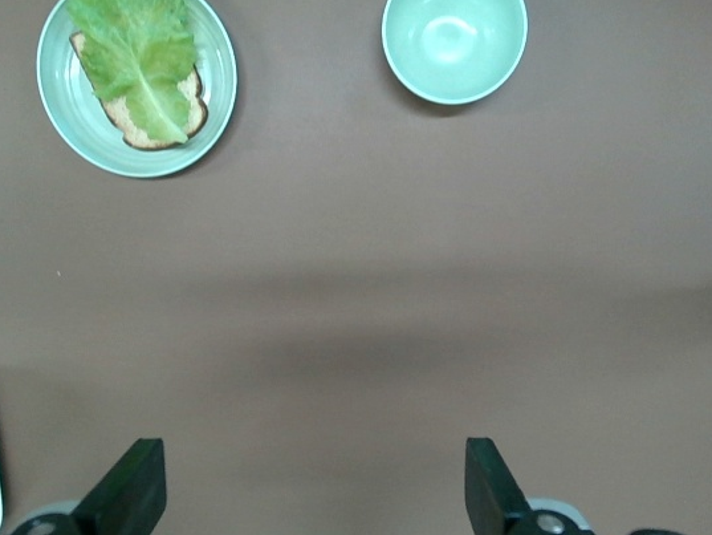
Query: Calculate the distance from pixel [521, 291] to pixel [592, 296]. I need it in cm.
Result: It comes to 8.0 centimeters.
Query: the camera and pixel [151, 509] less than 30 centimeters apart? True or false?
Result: True
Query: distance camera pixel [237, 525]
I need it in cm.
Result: It's 62.7 centimeters away.
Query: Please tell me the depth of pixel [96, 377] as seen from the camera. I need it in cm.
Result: Maybe 59.0 centimeters.
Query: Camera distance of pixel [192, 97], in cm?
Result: The camera is 51.5 centimeters from pixel [192, 97].
